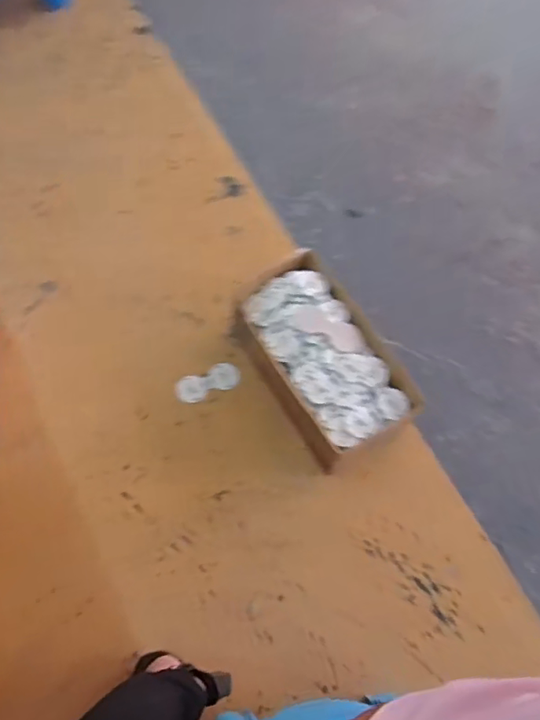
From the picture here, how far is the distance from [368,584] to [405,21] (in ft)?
5.21

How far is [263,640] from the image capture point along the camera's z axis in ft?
3.44

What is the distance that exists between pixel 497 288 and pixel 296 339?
24.60 inches

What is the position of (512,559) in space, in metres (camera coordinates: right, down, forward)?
(0.514, 0.426, 1.216)

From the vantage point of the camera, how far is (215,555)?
3.648 feet

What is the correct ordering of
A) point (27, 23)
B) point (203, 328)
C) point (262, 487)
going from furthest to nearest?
point (27, 23)
point (203, 328)
point (262, 487)

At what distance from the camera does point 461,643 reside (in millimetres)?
1071

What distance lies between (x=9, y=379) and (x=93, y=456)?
0.26m

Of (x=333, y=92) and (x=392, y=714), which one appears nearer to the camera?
(x=392, y=714)

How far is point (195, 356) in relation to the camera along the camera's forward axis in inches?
51.43

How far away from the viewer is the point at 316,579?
1098 millimetres

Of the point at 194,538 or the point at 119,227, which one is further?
the point at 119,227

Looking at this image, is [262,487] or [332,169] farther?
[332,169]

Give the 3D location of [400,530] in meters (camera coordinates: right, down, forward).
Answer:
(0.267, 0.354, 1.168)

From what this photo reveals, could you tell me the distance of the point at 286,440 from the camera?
1223 millimetres

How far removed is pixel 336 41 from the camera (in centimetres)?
186.0

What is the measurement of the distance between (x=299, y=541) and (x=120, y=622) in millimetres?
386

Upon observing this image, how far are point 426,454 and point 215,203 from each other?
0.80m

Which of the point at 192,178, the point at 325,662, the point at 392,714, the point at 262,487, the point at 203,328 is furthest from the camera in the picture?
the point at 192,178

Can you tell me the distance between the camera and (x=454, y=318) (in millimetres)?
1566

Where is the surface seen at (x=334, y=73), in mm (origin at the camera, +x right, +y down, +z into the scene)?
(188, -857, 1862)

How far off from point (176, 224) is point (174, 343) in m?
0.33

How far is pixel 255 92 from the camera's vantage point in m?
1.98
